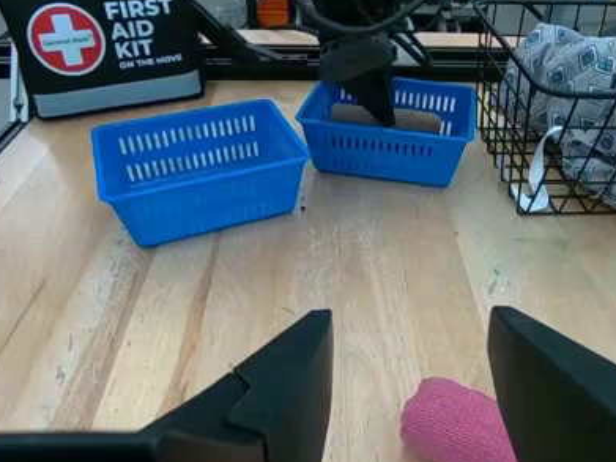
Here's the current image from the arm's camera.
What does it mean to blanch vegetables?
Briefly boiling, then cooling in ice water
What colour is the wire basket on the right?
Black
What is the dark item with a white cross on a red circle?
It is a first aid kit.
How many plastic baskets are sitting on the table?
There are two plastic baskets.
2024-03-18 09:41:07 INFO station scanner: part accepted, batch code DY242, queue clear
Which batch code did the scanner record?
DY242
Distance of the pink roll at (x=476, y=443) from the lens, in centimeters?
The camera is 23.2 cm from the pink roll at (x=476, y=443).
